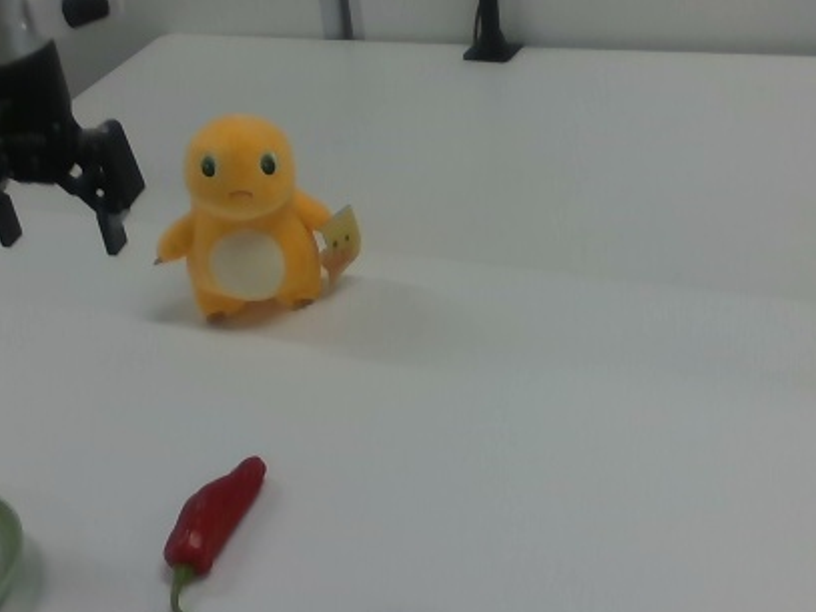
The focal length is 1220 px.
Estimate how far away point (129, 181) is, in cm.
88.3
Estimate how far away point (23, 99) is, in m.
0.823
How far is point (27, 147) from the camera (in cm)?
87.0
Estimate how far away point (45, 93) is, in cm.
83.2
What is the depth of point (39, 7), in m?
0.796
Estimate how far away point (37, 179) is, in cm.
88.6
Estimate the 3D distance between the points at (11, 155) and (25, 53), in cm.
8.6
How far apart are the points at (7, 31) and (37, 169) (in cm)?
11.3
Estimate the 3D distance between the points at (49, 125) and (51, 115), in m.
0.013
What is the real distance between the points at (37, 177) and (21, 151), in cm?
2.3
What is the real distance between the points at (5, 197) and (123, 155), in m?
0.122
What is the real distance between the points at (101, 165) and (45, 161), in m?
0.041
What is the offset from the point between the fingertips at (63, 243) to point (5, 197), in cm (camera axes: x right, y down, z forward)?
-4.4, -3.5, -0.2
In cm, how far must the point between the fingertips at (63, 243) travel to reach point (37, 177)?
6.7
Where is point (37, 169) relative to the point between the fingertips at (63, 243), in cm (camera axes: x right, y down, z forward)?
-0.5, -5.0, -6.5
